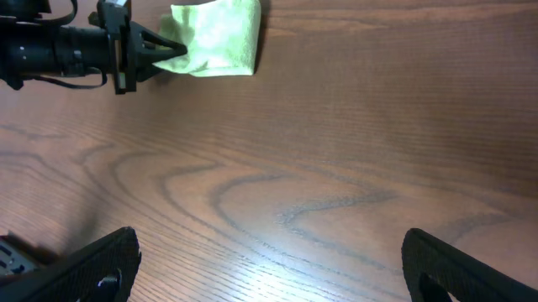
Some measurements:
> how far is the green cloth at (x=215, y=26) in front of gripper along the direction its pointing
13 inches
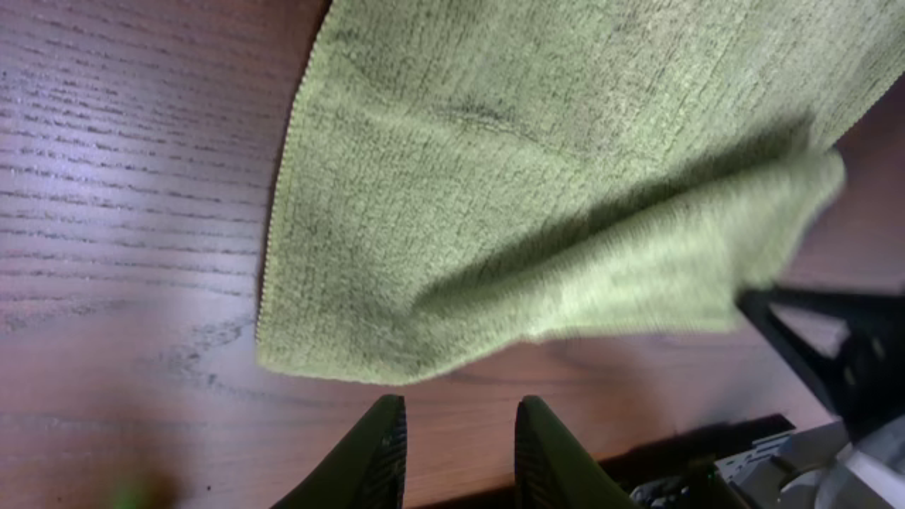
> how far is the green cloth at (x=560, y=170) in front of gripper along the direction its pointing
5 inches
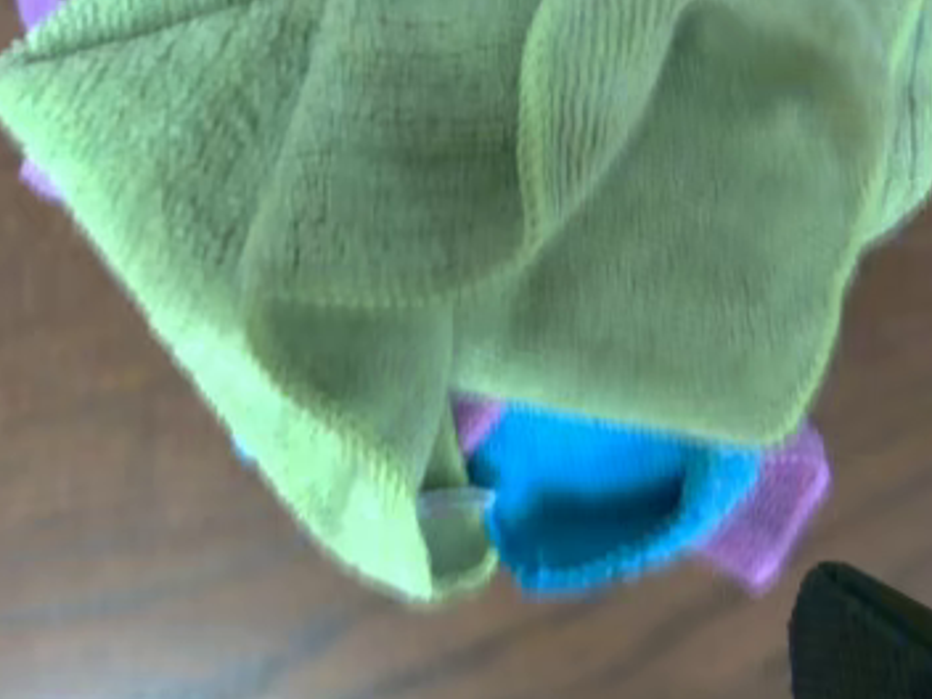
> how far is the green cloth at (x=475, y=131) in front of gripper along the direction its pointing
3 inches
